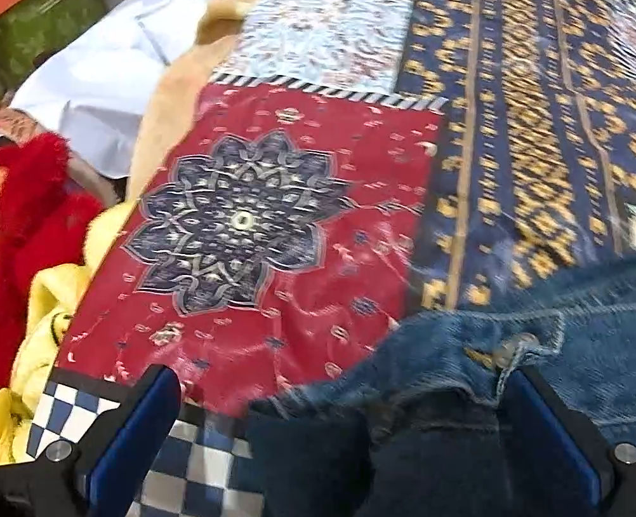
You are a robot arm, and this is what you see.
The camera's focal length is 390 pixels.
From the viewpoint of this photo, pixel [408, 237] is 16 cm away.
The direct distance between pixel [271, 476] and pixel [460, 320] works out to 8 cm.
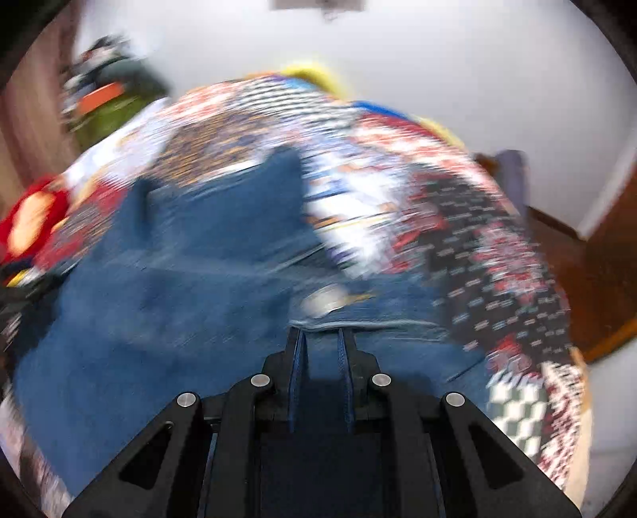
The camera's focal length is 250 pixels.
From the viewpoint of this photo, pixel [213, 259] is 14 cm away.
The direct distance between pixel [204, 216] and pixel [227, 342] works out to 9 cm.
